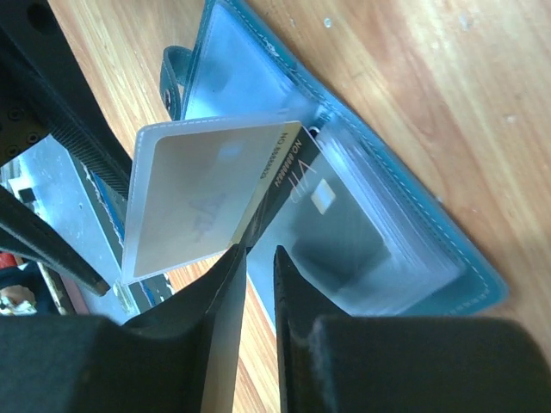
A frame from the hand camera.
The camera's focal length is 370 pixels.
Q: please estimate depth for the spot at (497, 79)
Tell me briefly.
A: Around 93 mm.
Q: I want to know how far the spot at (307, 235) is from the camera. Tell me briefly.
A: 139 mm.
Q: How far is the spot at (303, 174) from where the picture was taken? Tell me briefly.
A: 135 mm or so.
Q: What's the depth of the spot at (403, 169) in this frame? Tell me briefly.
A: I'd estimate 118 mm.
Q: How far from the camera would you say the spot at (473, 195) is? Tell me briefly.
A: Maybe 107 mm.
